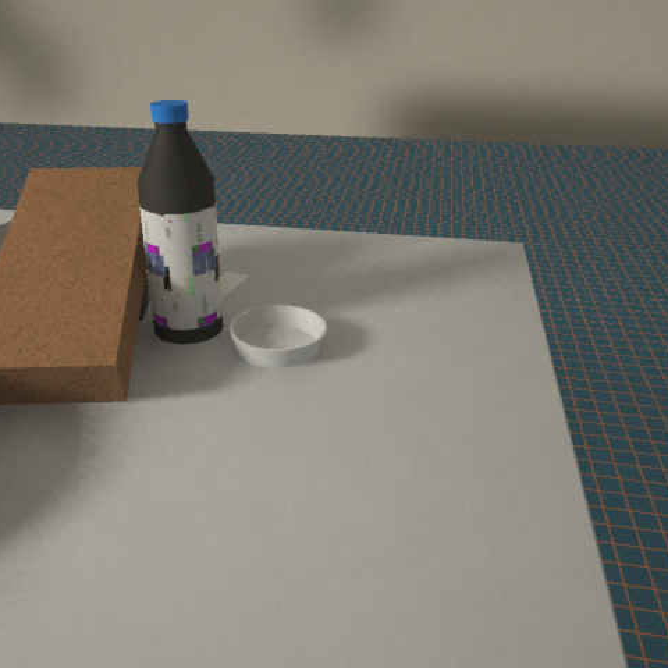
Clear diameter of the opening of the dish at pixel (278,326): 3.2 in
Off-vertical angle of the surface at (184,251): 0 degrees
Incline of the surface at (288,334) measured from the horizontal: 1 degree
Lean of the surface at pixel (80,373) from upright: 20 degrees
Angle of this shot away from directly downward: 62 degrees
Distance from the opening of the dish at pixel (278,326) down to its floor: 0.7 in
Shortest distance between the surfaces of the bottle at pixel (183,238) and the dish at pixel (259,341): 0.7 in
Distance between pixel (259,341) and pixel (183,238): 4.6 in
